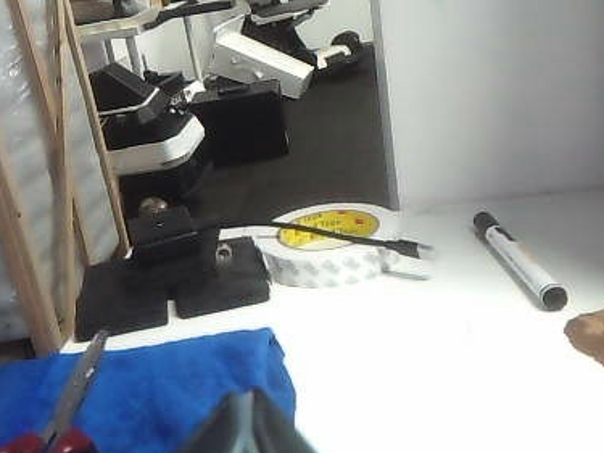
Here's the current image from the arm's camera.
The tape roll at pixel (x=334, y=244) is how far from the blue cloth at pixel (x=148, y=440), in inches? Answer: 9.7 inches
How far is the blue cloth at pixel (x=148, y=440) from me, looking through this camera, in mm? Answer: 382 millimeters
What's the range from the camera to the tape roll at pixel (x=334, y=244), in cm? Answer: 58.1 centimeters
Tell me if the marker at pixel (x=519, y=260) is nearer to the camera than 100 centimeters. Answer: yes
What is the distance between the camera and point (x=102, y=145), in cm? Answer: 264.1 centimeters
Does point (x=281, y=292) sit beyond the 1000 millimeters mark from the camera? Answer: no
